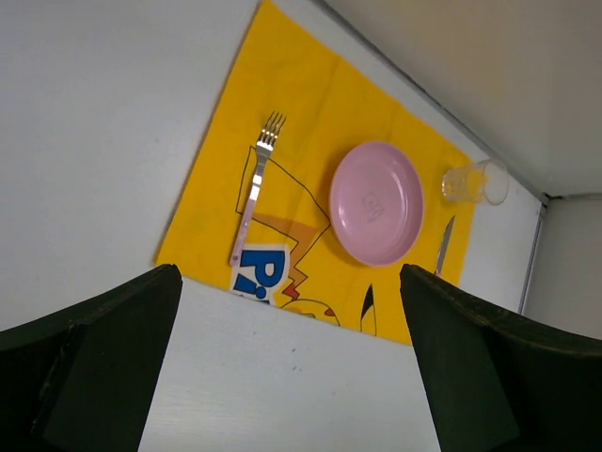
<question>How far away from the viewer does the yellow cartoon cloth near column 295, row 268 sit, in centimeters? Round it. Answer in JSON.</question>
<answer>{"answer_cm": 53}</answer>
